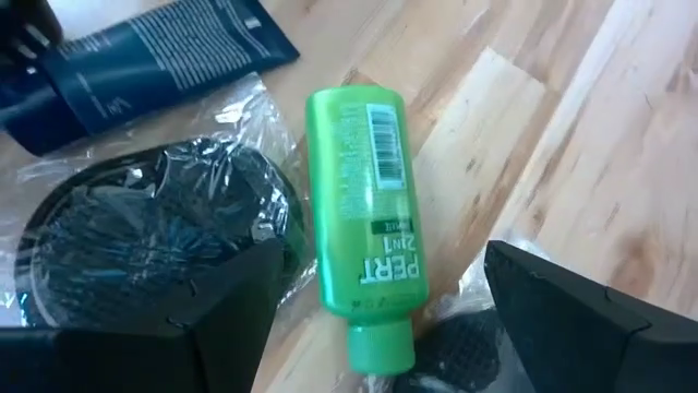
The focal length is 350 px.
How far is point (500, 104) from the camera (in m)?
0.16
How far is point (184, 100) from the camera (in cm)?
13.3
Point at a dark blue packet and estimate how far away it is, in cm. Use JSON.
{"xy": [143, 60], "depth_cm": 12.1}
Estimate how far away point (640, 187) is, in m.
0.16
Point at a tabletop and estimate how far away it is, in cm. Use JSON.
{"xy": [611, 142], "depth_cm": 16.5}
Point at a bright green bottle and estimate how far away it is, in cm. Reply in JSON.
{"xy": [365, 223], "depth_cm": 11.5}
